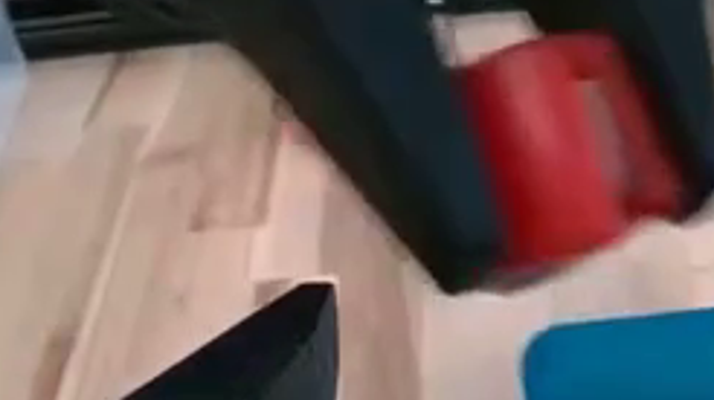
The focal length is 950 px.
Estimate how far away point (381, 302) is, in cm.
47.1
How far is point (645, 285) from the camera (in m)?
0.461
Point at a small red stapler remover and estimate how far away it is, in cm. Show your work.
Position in the image: (550, 155)
Endpoints: (528, 40), (597, 246)
Apparent span = sqrt((597 - 528)^2 + (246 - 40)^2) = 217 px
Physical span ≈ 1.7 cm
Distance from the camera = focal length * physical span / apparent span = 950 * 1.7 / 217 = 7.4 cm
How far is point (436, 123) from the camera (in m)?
0.073
